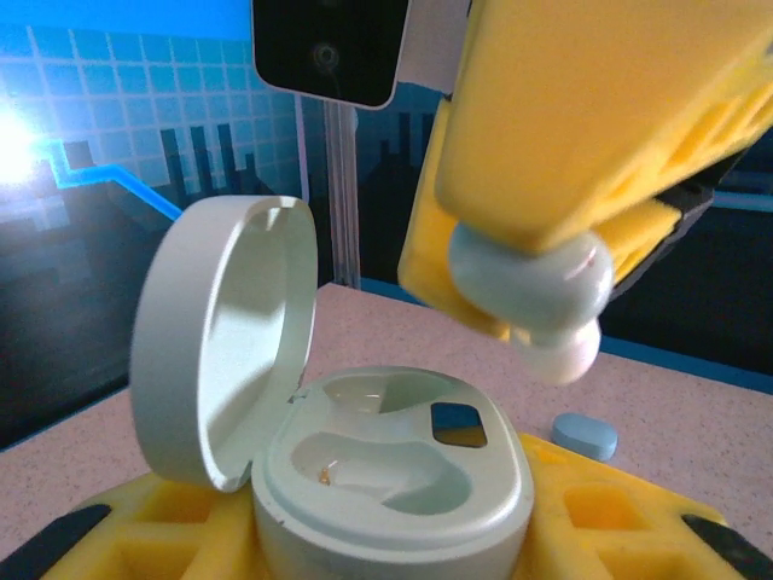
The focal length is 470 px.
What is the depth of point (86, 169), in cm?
52.0
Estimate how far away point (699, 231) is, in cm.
58.4
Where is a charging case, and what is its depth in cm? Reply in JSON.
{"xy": [384, 471], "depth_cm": 6.5}
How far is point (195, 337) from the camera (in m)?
0.048
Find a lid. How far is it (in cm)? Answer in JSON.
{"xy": [224, 323], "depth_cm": 7.3}
